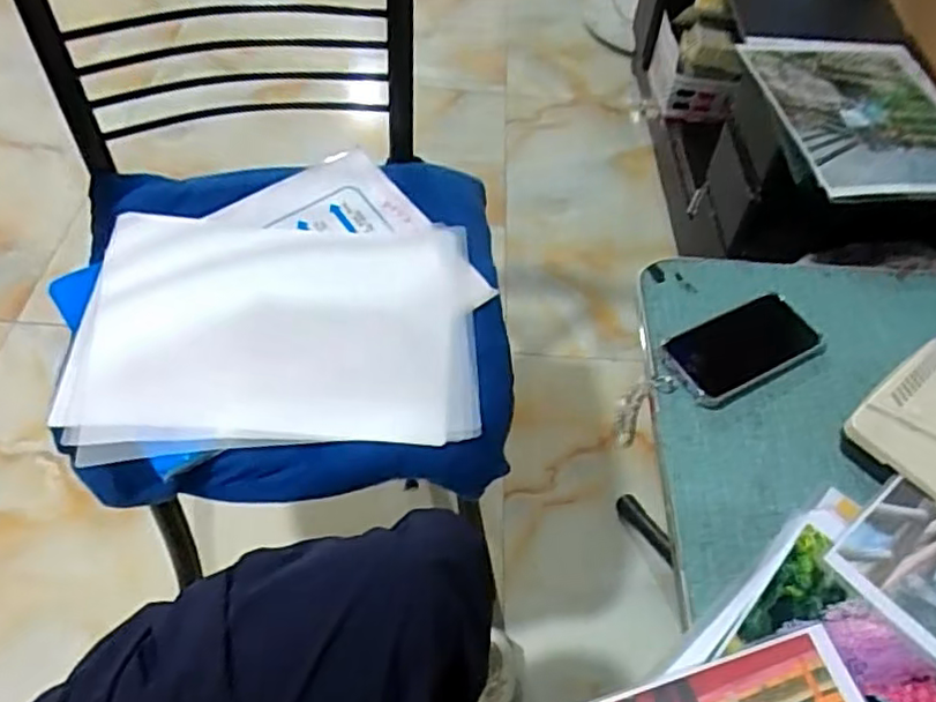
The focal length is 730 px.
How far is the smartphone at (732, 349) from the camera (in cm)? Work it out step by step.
Edge pixels: (680, 379), (803, 318)
Real size across the line of sight ≈ 12.5 cm
Size in pixels = √((803 − 680)² + (379 − 318)²) = 137 px
Depth = focal length × real size / size in pixels = 730 × 12.5 / 137 = 66.6 cm
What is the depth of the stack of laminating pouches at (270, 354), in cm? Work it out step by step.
Edge pixels: (70, 344), (475, 363)
Real size across the line of sight ≈ 34.8 cm
Size in pixels = √((475 − 70)² + (363 − 344)²) = 405 px
Depth = focal length × real size / size in pixels = 730 × 34.8 / 405 = 62.7 cm
